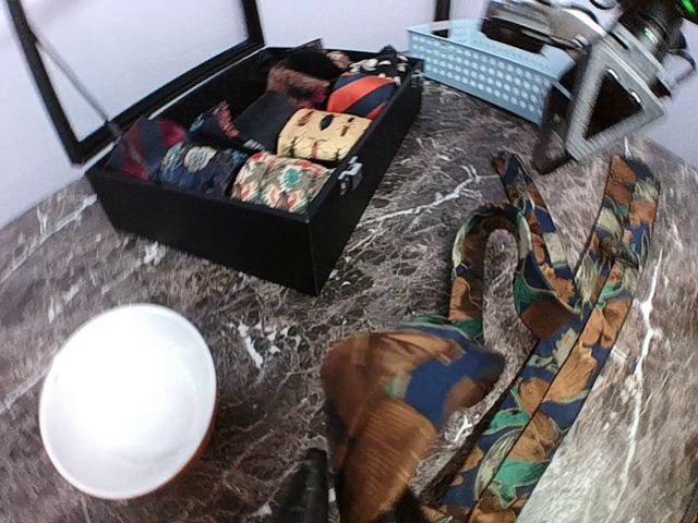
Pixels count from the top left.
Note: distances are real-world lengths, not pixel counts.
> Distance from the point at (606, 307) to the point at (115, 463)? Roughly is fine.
~0.36m
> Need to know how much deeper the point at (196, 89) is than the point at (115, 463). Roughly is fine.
~0.24m
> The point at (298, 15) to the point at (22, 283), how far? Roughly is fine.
~0.56m
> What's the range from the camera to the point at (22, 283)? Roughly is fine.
~0.30m
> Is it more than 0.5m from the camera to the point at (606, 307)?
nope
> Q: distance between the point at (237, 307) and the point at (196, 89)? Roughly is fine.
~0.29m
